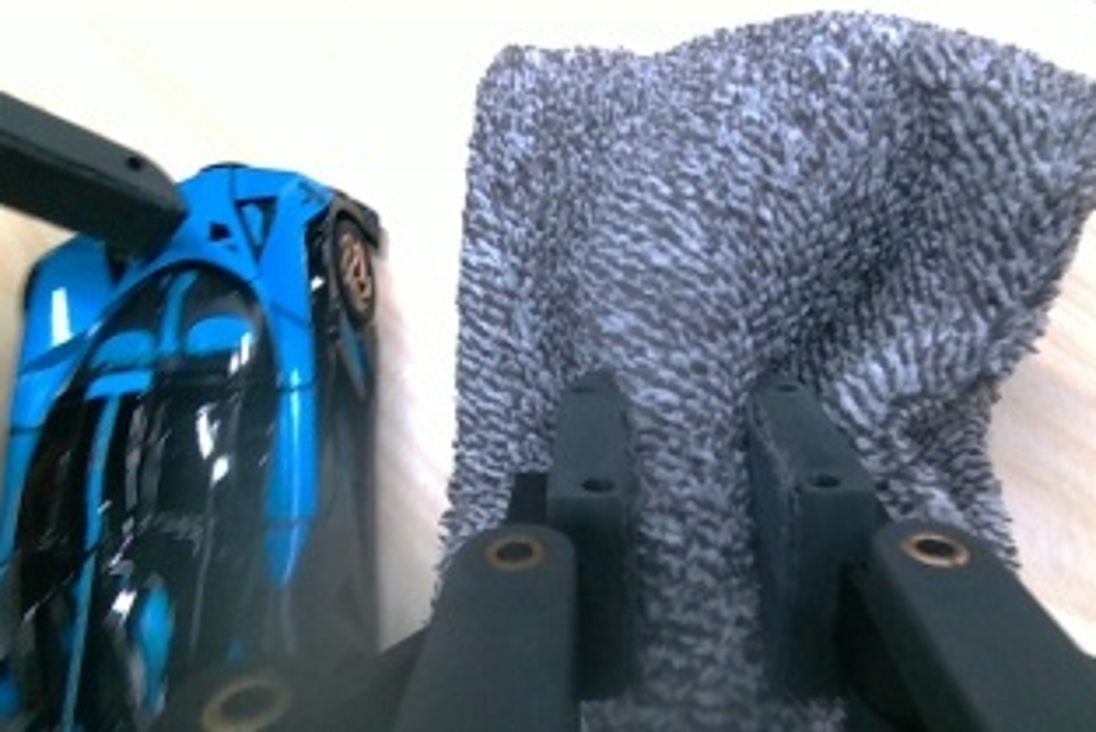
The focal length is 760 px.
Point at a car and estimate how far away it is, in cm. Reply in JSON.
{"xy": [183, 562], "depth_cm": 12.0}
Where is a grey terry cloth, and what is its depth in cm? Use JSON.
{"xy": [789, 197], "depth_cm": 10.1}
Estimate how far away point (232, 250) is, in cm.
15.6
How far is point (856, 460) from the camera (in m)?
0.075
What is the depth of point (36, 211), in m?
0.142
